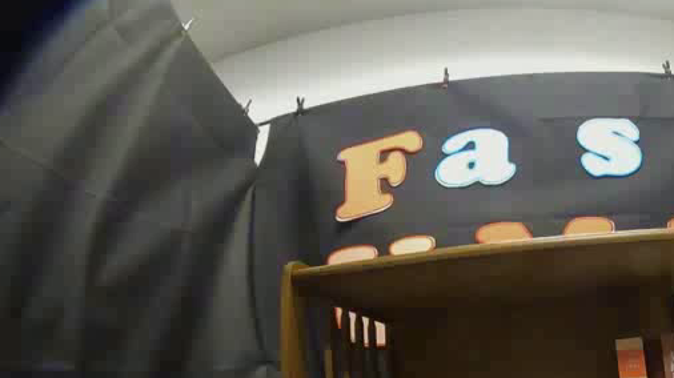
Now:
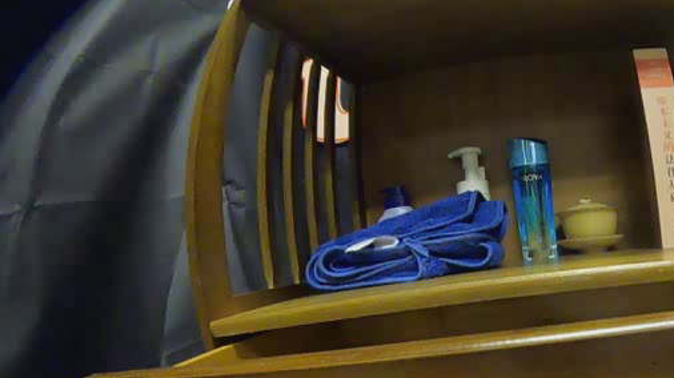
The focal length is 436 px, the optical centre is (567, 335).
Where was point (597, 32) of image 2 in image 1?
[588, 295]
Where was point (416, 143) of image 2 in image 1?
out of view
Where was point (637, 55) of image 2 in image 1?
[618, 345]
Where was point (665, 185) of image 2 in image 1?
out of view
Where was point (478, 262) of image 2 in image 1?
out of view
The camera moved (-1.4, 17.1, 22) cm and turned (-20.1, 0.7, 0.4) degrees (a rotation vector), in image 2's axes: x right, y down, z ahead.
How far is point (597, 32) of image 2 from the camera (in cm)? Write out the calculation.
Same point in image 1: (588, 295)
Lens distortion: too large to triangulate
Depth ≈ 50.4 cm
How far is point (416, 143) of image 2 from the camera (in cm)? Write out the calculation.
Same point in image 1: out of view, so can't triangulate
Depth ≈ 59.5 cm
